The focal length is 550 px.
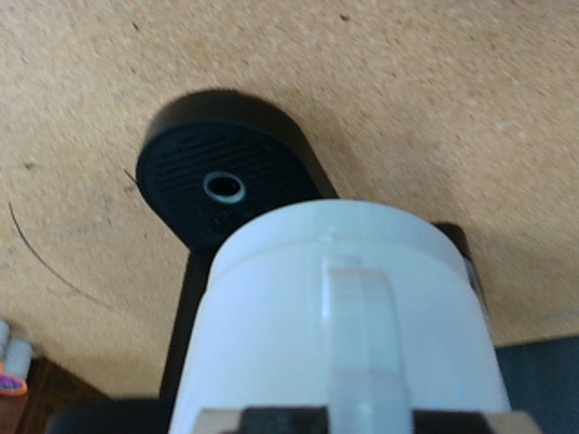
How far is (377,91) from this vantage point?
345 millimetres

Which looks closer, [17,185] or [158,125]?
[158,125]

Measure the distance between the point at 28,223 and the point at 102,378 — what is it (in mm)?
295

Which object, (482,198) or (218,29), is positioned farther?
(482,198)

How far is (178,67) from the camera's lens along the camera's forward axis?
0.34m

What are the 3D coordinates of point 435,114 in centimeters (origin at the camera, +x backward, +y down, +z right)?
(-35.6, -6.5, 8.7)

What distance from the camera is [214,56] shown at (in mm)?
332

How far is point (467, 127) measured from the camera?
36.3 cm

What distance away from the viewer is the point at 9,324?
1.952 ft

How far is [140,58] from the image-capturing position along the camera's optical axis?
0.34 meters

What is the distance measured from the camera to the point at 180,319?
385 millimetres

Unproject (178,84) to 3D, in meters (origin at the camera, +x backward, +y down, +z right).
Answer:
(-0.349, -0.083, -0.076)

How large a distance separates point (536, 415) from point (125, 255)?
1.331 ft

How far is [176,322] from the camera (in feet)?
1.27

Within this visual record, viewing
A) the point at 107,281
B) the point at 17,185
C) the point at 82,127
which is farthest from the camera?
the point at 107,281

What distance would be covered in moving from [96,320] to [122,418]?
0.39 m

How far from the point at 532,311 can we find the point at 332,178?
25.7 cm

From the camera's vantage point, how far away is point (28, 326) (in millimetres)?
595

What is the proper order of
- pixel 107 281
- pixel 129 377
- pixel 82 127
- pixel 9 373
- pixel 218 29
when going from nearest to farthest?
pixel 218 29 < pixel 82 127 < pixel 107 281 < pixel 9 373 < pixel 129 377

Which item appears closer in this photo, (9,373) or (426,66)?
(426,66)

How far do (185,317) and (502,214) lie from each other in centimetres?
24.7

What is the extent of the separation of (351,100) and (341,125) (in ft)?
0.07

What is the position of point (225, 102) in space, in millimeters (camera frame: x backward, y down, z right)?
(-341, -70, -45)
